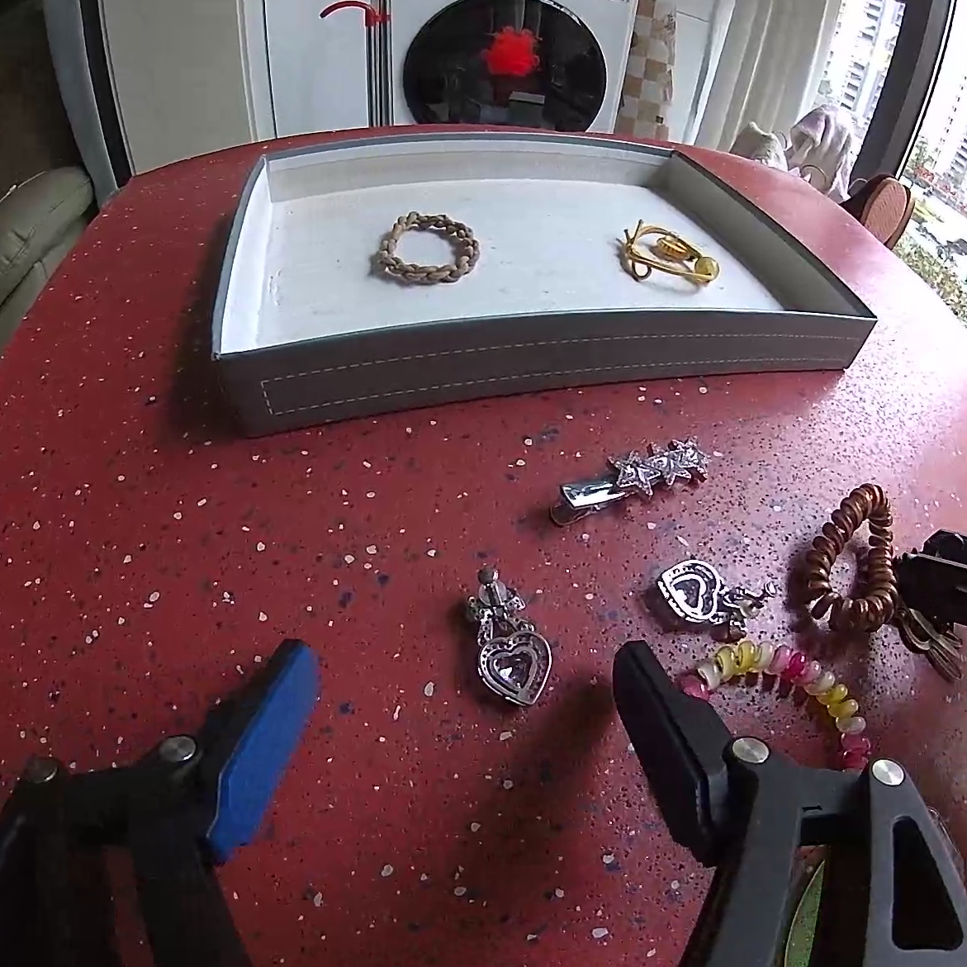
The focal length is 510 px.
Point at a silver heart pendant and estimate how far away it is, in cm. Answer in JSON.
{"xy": [515, 662], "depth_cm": 12.3}
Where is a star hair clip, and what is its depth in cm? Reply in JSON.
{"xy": [675, 461], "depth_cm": 15.6}
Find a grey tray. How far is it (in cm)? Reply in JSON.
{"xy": [529, 334], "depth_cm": 15.2}
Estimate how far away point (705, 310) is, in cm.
15.6
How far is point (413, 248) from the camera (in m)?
0.224
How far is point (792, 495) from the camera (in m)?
0.161
